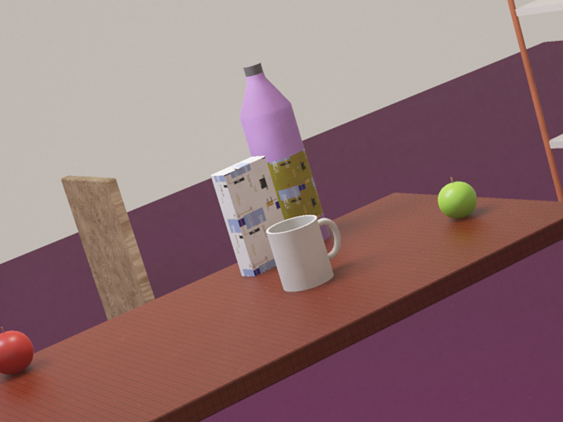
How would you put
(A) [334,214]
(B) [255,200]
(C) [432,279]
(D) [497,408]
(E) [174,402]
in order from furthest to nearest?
1. (A) [334,214]
2. (D) [497,408]
3. (B) [255,200]
4. (C) [432,279]
5. (E) [174,402]

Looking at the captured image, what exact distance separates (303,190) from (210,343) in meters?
0.430

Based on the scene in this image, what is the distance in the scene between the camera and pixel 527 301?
4.059m

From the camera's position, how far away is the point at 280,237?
213.2cm

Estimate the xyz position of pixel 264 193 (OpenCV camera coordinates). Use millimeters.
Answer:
(-27, -29, 2312)

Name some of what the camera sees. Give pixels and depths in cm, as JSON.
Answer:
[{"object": "mug", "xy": [302, 252], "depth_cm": 213.2}, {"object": "box", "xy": [249, 212], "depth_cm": 229.2}]

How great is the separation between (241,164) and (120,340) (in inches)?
13.79

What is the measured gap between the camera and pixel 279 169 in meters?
2.351

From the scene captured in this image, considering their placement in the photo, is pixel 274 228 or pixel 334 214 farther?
pixel 334 214

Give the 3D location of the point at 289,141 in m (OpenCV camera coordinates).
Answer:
(0.013, -0.114, 2.349)

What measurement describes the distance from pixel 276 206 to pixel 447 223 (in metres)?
0.277

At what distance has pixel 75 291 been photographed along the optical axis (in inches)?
225.81

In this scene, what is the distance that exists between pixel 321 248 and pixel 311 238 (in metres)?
0.026

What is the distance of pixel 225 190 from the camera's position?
7.454 feet

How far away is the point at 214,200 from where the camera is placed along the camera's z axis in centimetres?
668.2

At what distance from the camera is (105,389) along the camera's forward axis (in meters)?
1.960

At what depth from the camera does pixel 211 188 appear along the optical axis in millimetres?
6984

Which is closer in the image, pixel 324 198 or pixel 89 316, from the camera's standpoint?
pixel 89 316
